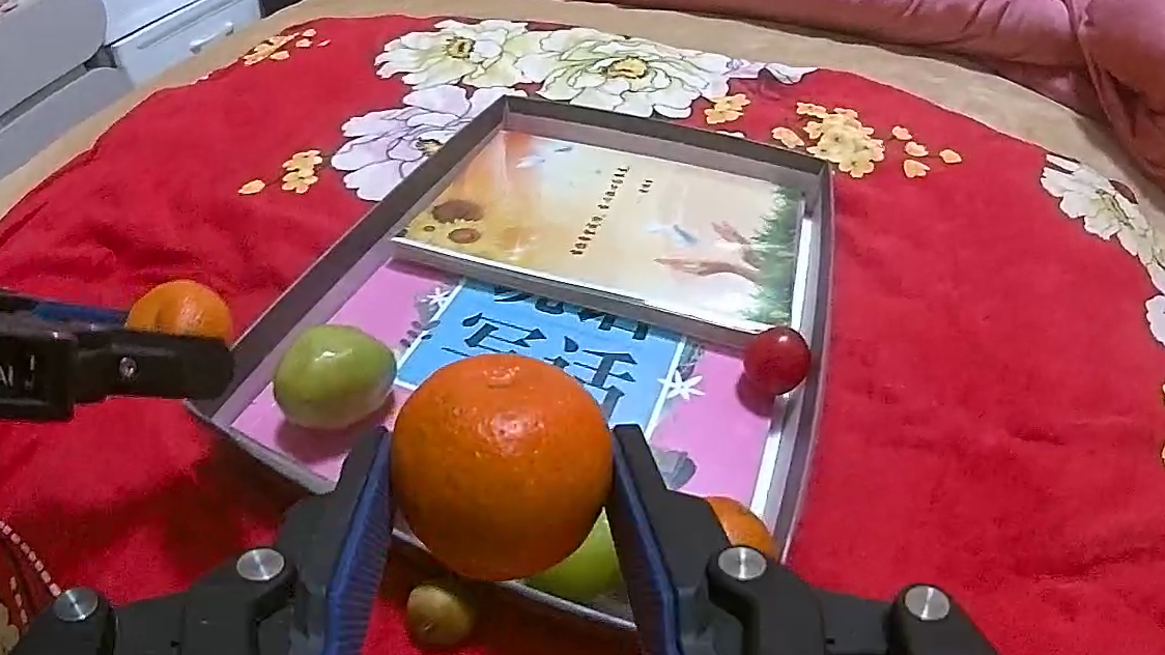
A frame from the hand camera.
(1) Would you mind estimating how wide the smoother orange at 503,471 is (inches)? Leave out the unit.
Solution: 1.5
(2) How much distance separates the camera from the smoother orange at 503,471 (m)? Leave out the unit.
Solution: 0.097
